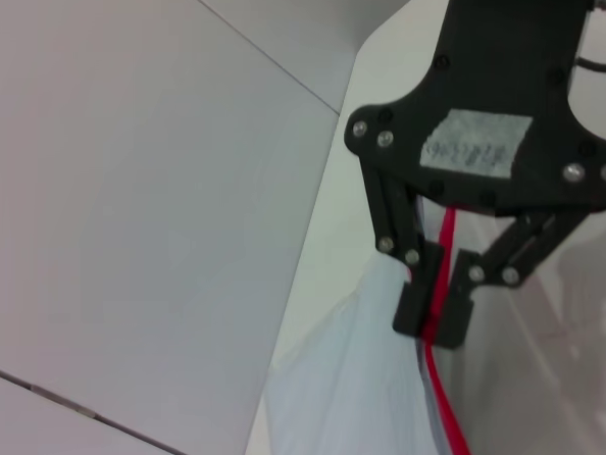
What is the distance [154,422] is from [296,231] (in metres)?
0.20

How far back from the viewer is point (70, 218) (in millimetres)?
407

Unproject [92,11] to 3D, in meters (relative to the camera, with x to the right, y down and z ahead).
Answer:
(-0.154, -0.158, 0.457)

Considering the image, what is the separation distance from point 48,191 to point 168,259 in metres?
0.09

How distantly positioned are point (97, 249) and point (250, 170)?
0.15 meters

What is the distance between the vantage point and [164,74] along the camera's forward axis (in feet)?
1.59

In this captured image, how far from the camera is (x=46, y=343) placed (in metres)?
0.38

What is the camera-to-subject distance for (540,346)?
25.7 cm

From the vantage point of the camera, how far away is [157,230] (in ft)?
1.46

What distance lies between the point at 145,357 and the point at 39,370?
6.8 centimetres

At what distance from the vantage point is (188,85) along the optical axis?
0.49 meters

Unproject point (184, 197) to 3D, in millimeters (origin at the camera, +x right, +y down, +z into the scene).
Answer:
(-89, -23, 466)

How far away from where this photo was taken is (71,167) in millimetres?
417

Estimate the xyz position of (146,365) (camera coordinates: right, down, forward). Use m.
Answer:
(-0.104, 0.092, 0.413)

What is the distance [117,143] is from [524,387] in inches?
12.44

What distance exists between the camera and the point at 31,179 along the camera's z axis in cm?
39.7

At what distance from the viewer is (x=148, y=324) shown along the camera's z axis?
422 millimetres

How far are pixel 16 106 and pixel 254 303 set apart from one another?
0.706 feet
